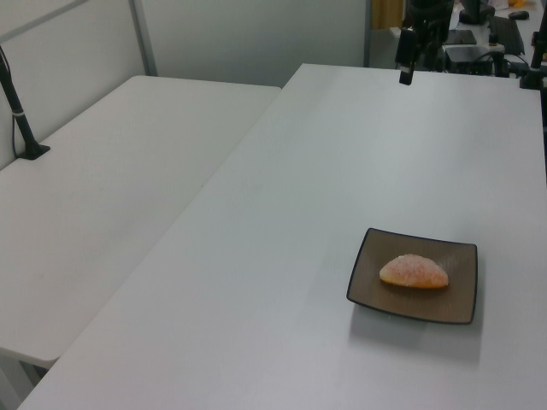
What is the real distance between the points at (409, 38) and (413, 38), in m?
0.006
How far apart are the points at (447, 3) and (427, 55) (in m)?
0.136
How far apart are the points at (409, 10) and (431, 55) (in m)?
0.123
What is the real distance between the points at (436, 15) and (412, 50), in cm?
6.6
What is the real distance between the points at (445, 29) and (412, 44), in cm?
12.7
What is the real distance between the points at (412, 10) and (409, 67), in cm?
9.5
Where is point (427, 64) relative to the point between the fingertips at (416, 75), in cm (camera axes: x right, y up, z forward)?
2.7, 2.6, 2.1
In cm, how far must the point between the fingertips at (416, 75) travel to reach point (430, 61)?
4.5
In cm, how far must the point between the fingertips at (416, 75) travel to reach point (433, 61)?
4.6
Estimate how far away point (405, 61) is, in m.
0.894
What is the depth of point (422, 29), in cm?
88.3
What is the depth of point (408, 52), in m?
0.882
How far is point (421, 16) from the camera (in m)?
0.872
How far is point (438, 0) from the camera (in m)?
0.850
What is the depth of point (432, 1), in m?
0.851
